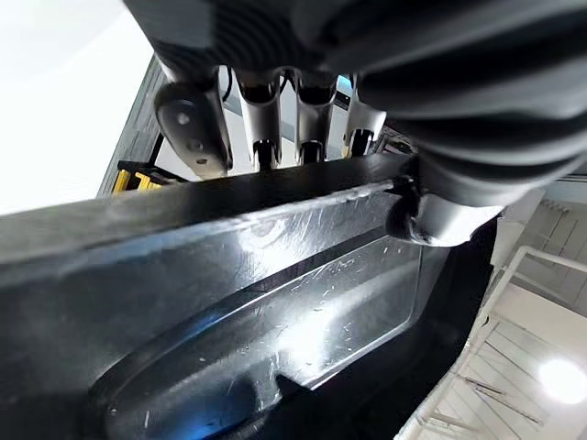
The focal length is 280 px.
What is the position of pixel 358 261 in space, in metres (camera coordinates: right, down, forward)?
(0.026, 0.016, 0.127)

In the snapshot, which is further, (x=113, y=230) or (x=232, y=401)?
(x=232, y=401)

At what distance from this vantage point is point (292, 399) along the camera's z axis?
0.14m

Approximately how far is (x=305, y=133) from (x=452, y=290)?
15.5 cm

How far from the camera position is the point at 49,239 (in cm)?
6.1

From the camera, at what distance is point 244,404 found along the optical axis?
0.12 m

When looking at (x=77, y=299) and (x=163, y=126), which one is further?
(x=163, y=126)

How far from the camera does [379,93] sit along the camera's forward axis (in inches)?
2.66

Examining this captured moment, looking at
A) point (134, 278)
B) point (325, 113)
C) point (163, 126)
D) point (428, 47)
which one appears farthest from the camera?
point (325, 113)

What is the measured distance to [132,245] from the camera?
6.6cm

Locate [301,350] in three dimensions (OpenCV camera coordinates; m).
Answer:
(0.000, 0.058, 0.131)

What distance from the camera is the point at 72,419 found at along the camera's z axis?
7.9cm

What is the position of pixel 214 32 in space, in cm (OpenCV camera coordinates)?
(-2.0, -4.4, 6.2)

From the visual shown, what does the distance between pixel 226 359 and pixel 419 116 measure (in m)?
0.11

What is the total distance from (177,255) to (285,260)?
0.04 m

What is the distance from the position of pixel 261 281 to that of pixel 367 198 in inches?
1.92

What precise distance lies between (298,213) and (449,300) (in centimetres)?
17.3

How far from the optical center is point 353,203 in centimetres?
9.7

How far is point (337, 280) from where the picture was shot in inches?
4.97

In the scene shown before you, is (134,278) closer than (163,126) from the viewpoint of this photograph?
Yes

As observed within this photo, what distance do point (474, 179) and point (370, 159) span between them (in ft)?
0.17

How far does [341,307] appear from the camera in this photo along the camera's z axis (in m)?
0.14

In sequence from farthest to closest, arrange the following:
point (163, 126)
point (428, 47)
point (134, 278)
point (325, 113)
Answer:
1. point (325, 113)
2. point (163, 126)
3. point (134, 278)
4. point (428, 47)
